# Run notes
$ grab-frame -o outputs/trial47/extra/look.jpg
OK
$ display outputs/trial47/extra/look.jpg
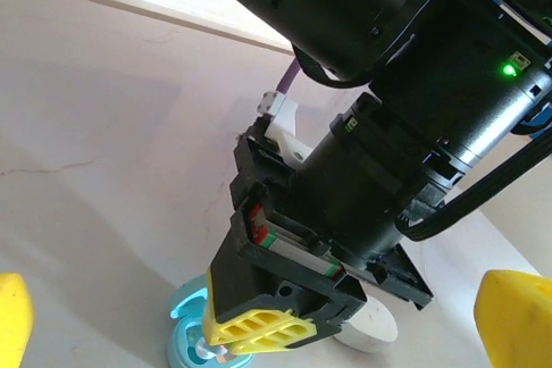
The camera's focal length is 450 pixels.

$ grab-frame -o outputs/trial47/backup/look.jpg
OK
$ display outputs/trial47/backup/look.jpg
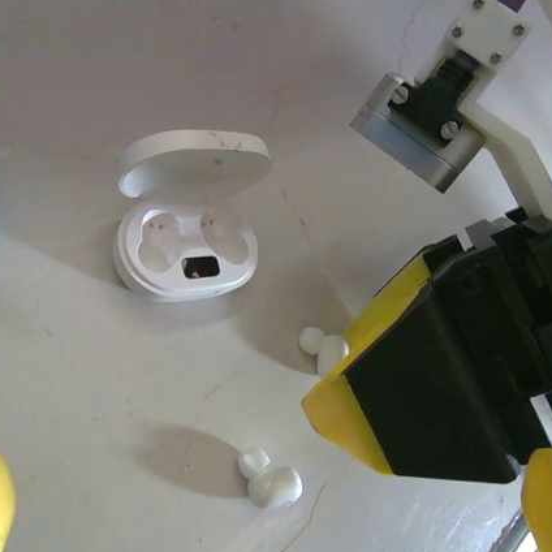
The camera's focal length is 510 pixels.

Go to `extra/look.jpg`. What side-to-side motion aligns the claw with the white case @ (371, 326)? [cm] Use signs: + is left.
-9
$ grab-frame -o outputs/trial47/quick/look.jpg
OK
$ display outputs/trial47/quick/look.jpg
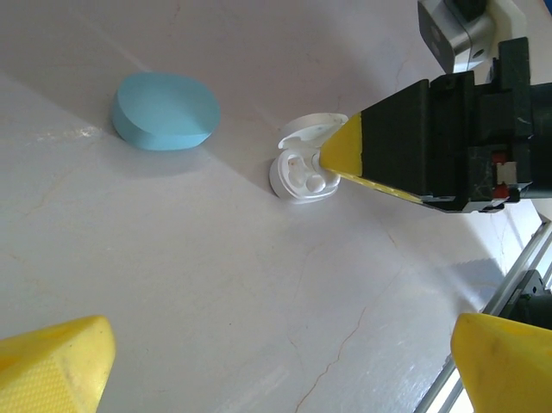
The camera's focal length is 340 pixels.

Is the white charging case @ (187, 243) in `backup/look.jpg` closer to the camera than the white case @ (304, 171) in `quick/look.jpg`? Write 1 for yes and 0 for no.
1
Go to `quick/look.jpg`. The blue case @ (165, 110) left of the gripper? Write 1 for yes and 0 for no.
1
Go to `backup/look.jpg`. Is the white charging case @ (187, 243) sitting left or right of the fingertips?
left
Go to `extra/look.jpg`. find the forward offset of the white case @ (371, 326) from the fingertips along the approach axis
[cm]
17
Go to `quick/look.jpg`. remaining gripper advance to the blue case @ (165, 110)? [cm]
12
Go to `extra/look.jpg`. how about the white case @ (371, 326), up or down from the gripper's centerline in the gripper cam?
down
